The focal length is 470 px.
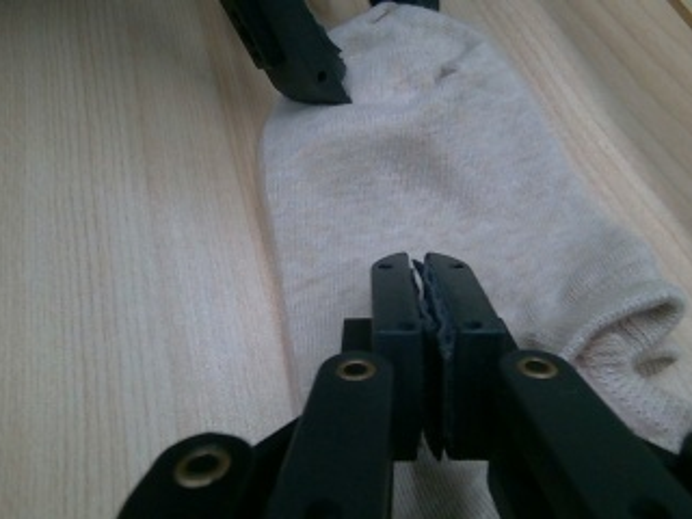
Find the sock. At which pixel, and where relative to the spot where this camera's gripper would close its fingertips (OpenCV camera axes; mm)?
(427, 174), offset (3, -26, -3)

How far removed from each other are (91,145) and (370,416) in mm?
135

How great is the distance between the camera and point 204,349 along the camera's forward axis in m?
0.117

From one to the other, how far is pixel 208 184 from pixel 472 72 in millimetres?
80

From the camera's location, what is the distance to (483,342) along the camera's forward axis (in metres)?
0.067

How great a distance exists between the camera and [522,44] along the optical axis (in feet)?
0.496

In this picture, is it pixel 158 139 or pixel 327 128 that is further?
pixel 158 139

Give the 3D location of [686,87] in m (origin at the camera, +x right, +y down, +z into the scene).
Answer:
(0.105, -0.053, 0.137)

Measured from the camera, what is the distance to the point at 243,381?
11.3cm

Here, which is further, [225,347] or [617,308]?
[225,347]

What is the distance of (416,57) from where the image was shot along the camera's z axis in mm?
124

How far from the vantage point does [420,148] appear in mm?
109

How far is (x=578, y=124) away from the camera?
13.5 cm

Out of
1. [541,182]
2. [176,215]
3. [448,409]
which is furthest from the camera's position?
[176,215]

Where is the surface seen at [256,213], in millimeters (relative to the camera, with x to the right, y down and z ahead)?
(-25, -13, 133)

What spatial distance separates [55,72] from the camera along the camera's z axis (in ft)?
0.542

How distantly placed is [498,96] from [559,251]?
0.046 metres

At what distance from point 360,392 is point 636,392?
0.060 m
